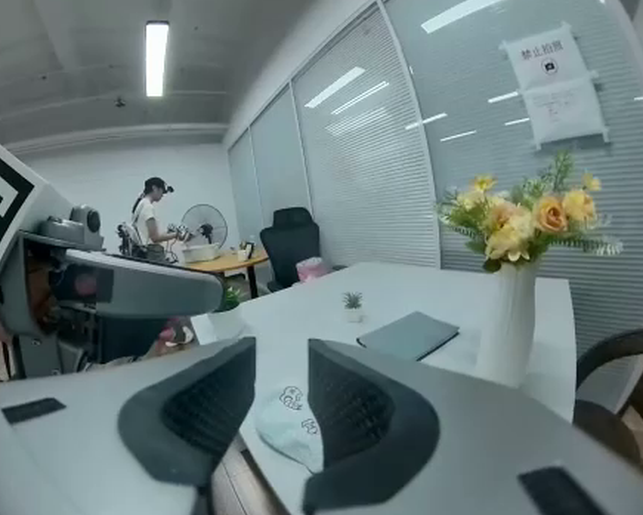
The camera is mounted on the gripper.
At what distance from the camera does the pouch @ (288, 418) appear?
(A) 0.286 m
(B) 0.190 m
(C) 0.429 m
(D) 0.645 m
A
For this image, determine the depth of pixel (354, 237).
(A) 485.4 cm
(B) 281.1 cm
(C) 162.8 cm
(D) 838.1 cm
C
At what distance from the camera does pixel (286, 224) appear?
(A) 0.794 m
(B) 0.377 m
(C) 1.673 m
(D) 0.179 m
C
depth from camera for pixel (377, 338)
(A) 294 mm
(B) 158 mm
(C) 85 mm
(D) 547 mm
D
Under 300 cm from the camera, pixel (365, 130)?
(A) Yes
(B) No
A
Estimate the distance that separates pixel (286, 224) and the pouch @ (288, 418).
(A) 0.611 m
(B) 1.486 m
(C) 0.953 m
B
